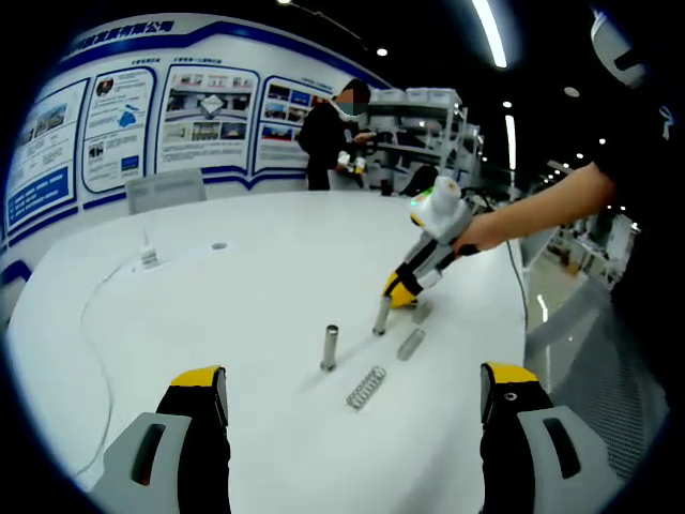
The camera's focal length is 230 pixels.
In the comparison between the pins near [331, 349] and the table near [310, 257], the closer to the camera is the pins.
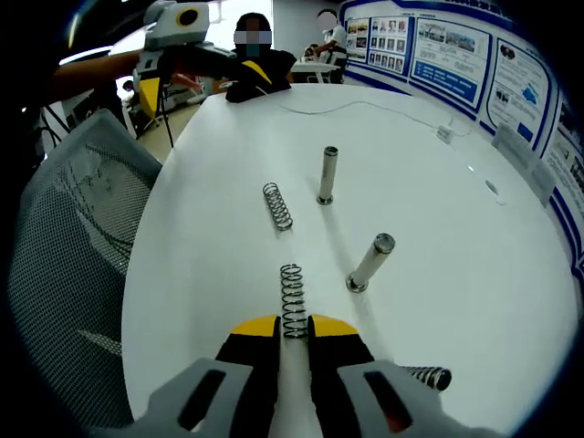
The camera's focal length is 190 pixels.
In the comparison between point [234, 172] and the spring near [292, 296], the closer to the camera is the spring near [292, 296].
